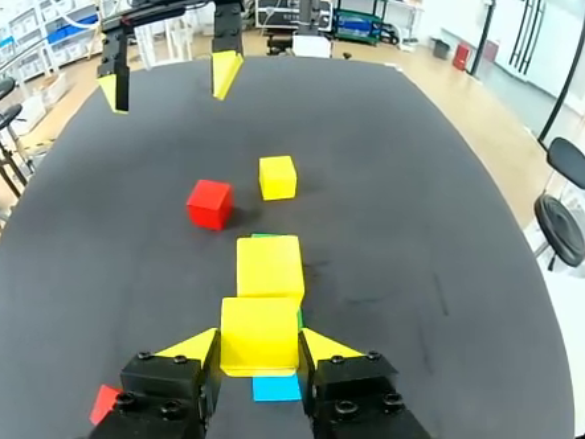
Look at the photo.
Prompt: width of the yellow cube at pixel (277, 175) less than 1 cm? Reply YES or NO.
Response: NO

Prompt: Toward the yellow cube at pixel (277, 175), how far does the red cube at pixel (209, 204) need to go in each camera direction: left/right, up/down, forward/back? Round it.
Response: 6 cm right, 3 cm up, 2 cm forward

